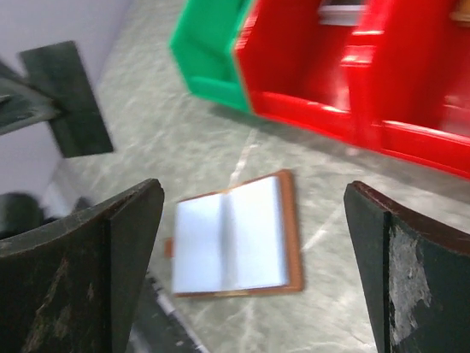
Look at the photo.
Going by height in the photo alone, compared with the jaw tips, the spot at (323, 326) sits lower.
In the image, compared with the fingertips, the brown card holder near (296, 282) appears lower.
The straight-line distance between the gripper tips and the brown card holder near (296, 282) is 15.5 centimeters.
